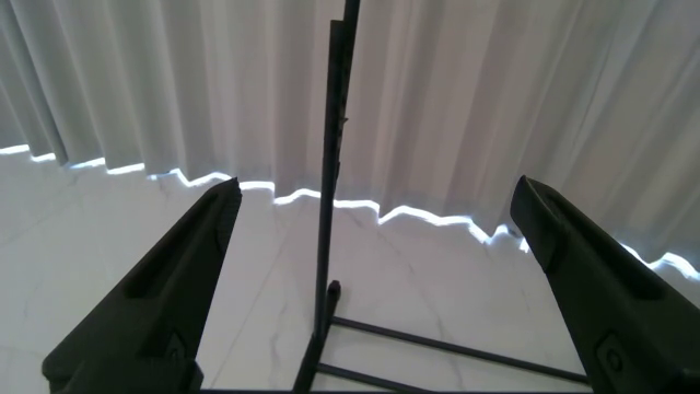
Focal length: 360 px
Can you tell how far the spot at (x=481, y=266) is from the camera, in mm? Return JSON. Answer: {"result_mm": 1200}
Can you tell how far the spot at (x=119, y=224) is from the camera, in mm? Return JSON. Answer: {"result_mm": 1177}
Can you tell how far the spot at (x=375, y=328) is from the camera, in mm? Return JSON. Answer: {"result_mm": 940}
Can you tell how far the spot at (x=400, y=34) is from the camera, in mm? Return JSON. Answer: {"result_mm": 1078}
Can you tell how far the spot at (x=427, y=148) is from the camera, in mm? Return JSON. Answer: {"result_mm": 1278}
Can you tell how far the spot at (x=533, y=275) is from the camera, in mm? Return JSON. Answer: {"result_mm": 1188}
